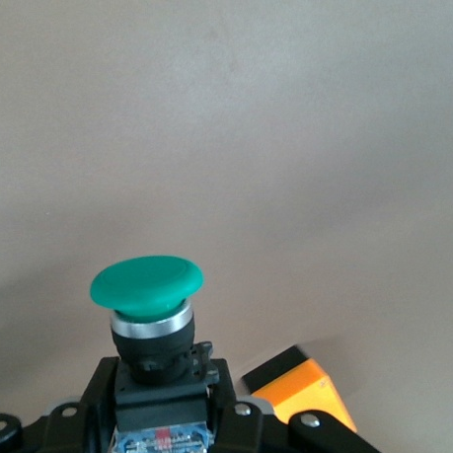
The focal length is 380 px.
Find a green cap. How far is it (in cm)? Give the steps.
Position in the image: (143, 288)
Edges: (90, 289), (198, 289)
Size in the image = 198 - 90 = 108 px
Real size ≈ 3.7 cm
Depth = focal length × real size / size in the image = 380 × 3.7 / 108 = 13.0 cm
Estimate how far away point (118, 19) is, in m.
0.316
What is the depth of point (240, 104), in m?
0.347
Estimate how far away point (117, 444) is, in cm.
13.4
